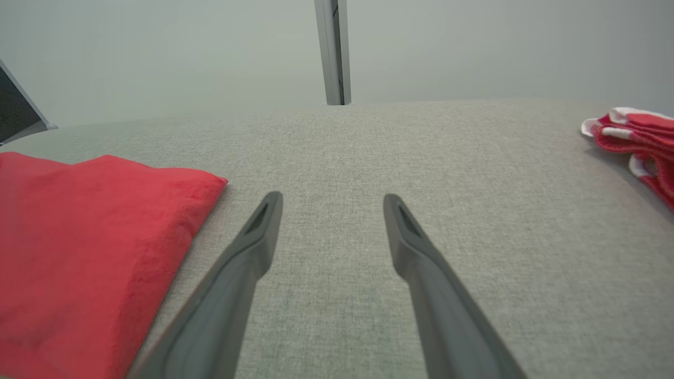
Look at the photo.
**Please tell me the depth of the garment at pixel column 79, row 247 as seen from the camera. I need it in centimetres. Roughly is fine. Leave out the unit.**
15

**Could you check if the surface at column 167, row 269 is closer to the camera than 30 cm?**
yes

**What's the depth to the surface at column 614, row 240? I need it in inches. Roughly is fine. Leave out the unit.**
6

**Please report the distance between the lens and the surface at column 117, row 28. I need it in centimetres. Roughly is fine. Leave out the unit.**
62

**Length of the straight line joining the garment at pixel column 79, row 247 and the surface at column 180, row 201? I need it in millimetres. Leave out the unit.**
61

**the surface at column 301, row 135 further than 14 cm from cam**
yes

